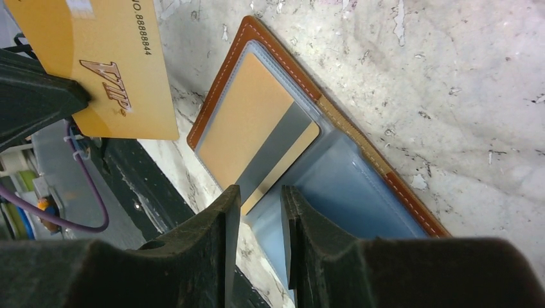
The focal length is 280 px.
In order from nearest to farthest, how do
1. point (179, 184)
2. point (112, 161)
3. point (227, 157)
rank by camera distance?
point (227, 157), point (179, 184), point (112, 161)

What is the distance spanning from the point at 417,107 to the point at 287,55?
61mm

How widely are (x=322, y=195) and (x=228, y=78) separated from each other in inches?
3.18

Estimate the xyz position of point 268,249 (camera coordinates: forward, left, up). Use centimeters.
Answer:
(16.9, 0.4, -5.7)

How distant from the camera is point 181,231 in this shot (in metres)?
0.084

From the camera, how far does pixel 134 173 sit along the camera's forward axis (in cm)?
30.5

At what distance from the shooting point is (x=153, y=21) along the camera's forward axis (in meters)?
0.110

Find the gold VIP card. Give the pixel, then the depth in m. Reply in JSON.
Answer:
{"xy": [109, 70], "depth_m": 0.126}

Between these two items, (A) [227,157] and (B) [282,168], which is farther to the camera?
(A) [227,157]

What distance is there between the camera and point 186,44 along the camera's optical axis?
183 mm

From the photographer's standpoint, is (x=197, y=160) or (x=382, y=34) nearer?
(x=382, y=34)

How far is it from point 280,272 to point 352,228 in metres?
0.063

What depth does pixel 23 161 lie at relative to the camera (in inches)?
80.64

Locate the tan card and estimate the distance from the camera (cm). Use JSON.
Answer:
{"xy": [257, 128], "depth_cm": 14.8}

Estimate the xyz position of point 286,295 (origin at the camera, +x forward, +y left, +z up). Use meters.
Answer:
(0.189, -0.008, -0.095)

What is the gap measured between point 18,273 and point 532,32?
0.404 feet

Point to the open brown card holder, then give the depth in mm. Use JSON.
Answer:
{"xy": [222, 87], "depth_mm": 159}

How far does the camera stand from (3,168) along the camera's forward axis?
198.7 centimetres

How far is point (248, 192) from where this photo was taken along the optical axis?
167 millimetres

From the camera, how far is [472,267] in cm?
3.2
